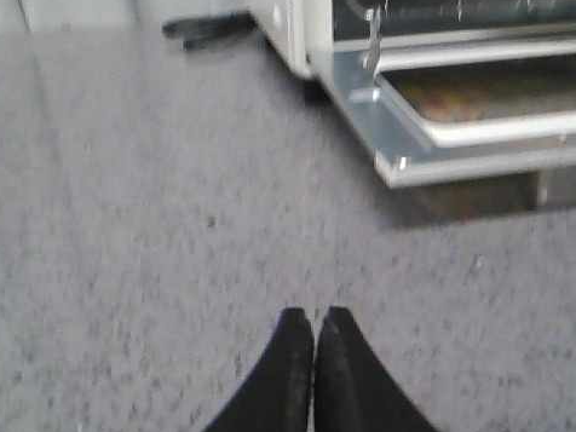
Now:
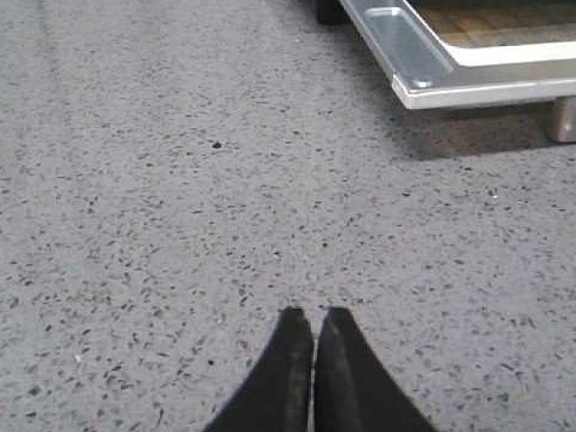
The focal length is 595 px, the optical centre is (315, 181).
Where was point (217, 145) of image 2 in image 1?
[212, 222]
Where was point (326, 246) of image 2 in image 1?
hidden
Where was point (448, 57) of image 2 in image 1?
[427, 132]
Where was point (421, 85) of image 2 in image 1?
[402, 162]
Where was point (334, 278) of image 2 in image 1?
hidden
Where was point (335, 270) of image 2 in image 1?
hidden
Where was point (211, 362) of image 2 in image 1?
hidden
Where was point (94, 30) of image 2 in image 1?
[94, 117]
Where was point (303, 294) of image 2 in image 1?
hidden
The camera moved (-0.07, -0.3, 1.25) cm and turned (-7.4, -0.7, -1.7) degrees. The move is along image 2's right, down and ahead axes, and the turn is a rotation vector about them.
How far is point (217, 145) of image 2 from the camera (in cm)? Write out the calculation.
In image 1: (212, 222)
Lens distortion: small
Corrected for the turn = (212, 222) rotated by (7.4, 0.7, 1.7) degrees = (219, 142)
Disparity in y = 142 - 145 = -3 px, too small to triangulate
Estimated depth ≈ 25.9 cm
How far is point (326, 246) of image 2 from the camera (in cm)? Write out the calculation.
In image 1: hidden, so can't triangulate
Estimated depth ≈ 20.5 cm
